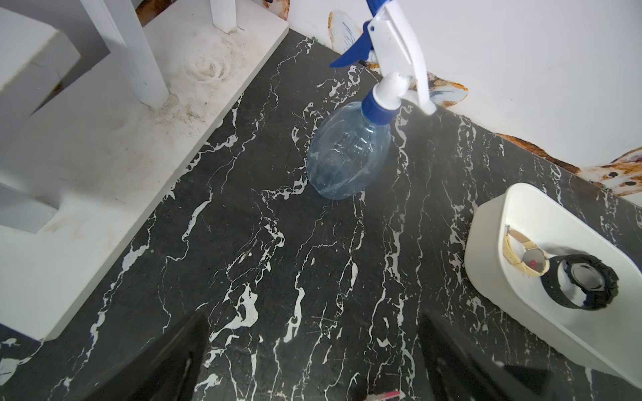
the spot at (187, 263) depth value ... 0.235 meters
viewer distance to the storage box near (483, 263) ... 0.280 meters
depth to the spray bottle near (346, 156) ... 0.224 meters
